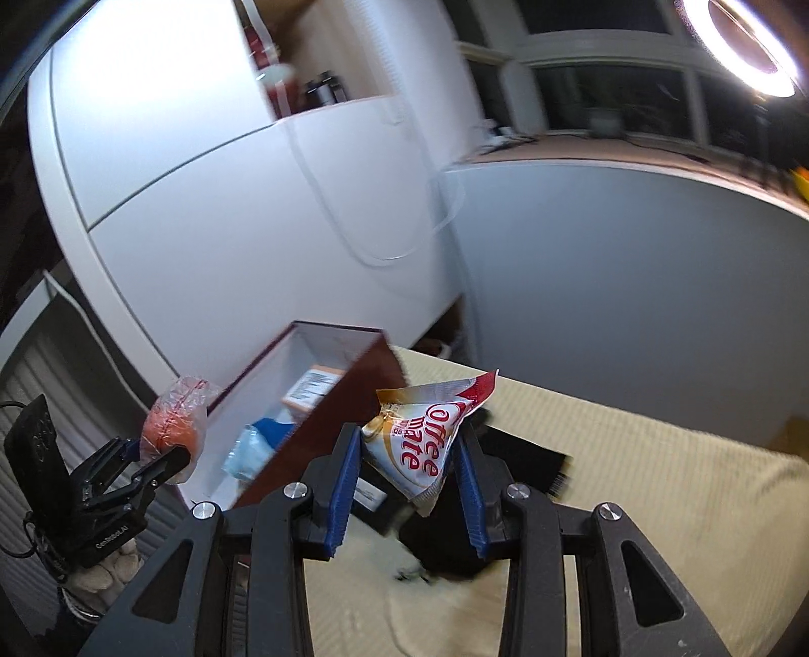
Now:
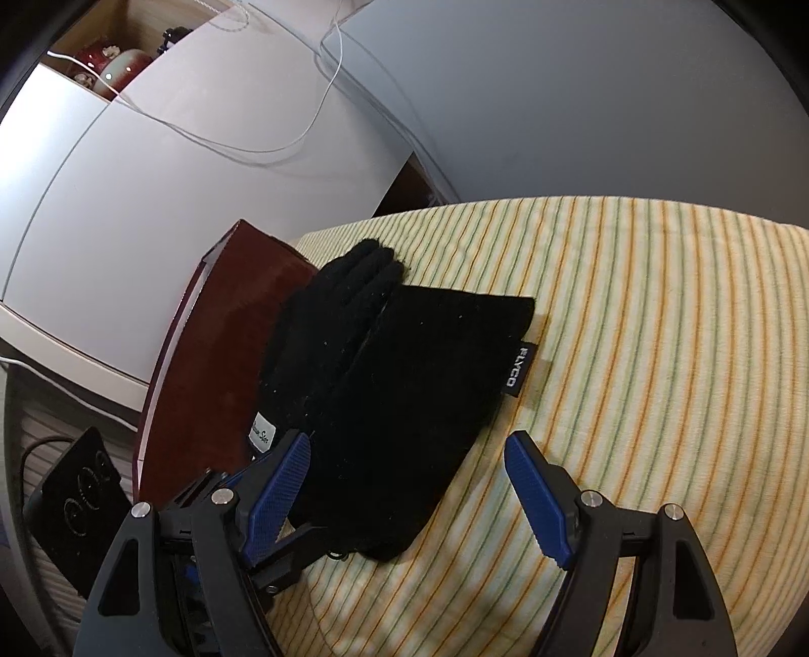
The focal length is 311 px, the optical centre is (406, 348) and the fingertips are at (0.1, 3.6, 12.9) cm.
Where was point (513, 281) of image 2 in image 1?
[553, 440]
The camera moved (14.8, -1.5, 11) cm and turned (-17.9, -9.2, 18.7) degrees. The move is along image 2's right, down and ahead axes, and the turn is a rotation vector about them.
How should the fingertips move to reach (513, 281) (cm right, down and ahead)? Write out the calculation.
Same point in image 1: (553, 440)
Lens distortion: too large to triangulate
Depth by eye ≈ 15.1 cm
Right of the camera ≈ 5.5 cm
Down from the camera ≈ -3.4 cm
From the fingertips = (right, down, depth) - fingertips = (5.5, -3.4, 15.1) - (0.1, 3.6, 12.9) = (5.4, -7.0, 2.2) cm
Is that point where the fingertips would close? no
